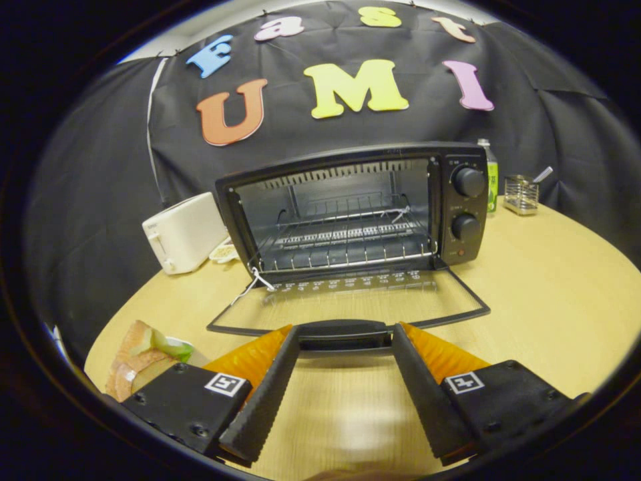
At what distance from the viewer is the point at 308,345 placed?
14.4 centimetres

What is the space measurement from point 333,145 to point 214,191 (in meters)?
0.466

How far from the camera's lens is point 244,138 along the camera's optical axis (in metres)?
0.671

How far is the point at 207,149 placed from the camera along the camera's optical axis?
0.690 meters

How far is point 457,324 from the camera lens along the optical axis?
182mm

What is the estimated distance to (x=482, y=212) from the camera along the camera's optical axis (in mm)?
209

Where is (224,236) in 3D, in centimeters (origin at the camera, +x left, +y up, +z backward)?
(26.3, 1.4, -55.9)

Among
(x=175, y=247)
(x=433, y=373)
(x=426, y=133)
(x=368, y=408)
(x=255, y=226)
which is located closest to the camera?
(x=433, y=373)

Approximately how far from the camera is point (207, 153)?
0.696m

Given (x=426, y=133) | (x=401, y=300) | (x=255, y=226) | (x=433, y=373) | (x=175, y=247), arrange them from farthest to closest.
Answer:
(x=426, y=133) → (x=175, y=247) → (x=255, y=226) → (x=401, y=300) → (x=433, y=373)

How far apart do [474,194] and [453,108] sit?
2.133ft

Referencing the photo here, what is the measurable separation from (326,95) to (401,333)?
0.801m

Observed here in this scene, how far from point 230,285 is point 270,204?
0.176 m

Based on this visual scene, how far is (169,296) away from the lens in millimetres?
352

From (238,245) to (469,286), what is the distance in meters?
0.306

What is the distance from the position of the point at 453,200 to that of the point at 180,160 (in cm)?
93.5

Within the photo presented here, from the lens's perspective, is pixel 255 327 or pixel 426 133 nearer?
pixel 255 327

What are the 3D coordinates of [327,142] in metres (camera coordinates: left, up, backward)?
(-0.014, 0.367, -0.650)

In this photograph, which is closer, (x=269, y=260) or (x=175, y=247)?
(x=269, y=260)

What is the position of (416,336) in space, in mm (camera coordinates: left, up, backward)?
(-57, -67, -112)

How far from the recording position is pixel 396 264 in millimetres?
269

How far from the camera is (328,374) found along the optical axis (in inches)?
6.43
